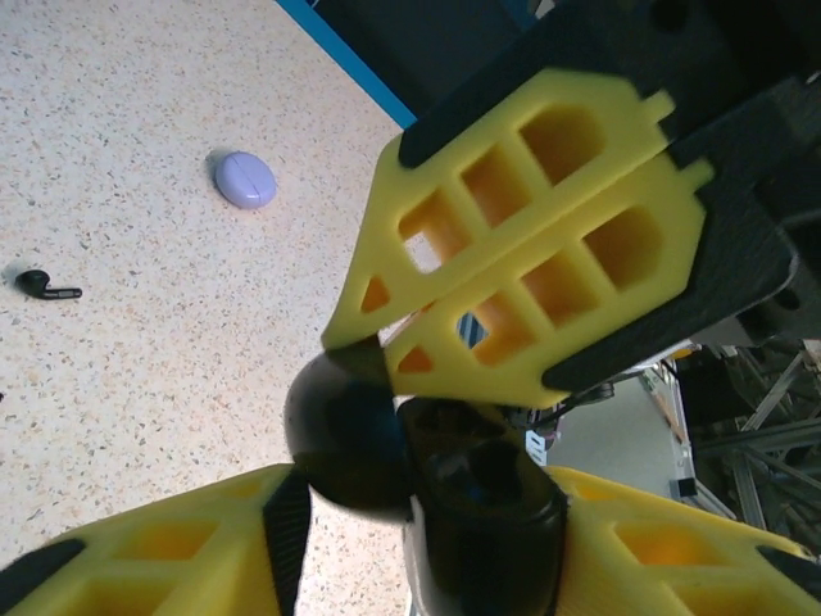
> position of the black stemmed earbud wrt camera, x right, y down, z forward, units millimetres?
(-211, -14, 275)
